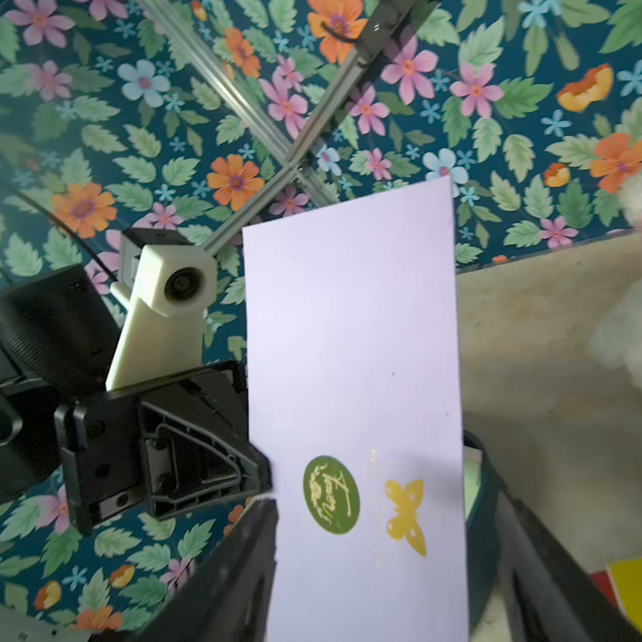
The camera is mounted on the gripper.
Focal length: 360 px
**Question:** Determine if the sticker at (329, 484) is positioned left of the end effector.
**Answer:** yep

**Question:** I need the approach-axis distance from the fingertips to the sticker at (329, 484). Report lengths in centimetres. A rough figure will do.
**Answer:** 4

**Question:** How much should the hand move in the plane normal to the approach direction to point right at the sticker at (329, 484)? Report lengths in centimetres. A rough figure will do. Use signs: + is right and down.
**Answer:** -2, 3

